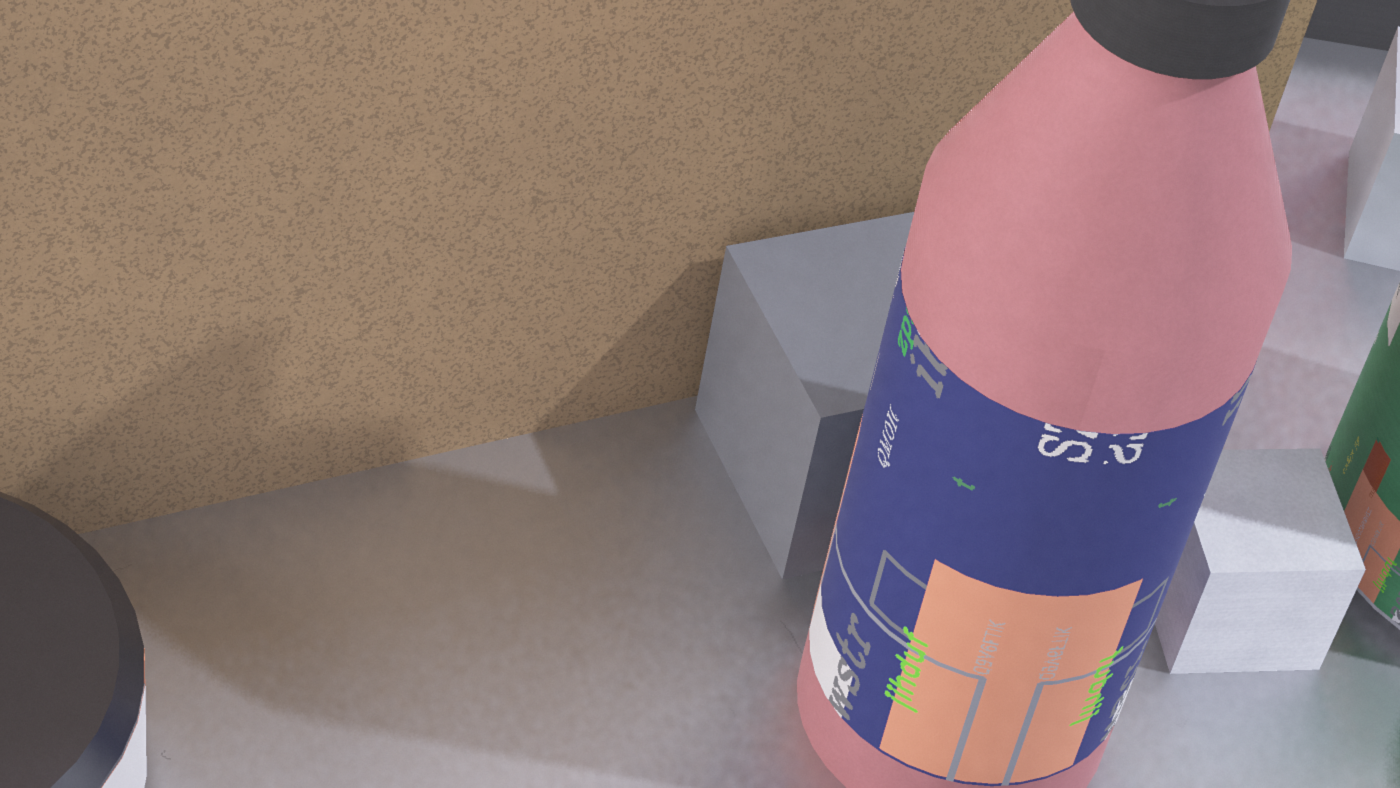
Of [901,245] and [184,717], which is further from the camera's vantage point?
[901,245]

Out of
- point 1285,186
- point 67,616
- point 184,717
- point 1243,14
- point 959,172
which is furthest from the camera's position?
point 1285,186

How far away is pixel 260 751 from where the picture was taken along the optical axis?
50.0 cm

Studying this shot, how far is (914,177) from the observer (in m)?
0.55

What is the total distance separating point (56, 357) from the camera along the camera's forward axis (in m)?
0.49

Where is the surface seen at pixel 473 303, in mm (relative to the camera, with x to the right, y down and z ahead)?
(-41, -16, 525)

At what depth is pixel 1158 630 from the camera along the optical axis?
544 mm

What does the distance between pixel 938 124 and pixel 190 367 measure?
0.15 meters

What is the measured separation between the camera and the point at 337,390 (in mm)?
527

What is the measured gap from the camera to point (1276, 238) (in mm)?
428

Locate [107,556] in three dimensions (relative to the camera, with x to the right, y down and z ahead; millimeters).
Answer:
(-108, 29, 524)

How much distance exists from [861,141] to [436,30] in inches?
3.83

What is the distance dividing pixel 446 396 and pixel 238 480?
0.04 m

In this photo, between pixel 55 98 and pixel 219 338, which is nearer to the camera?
pixel 55 98

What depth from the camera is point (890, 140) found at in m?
0.54

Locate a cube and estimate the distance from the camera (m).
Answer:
(1261, 568), 0.519 m

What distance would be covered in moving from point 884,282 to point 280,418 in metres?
0.11

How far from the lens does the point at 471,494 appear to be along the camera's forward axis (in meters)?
0.55
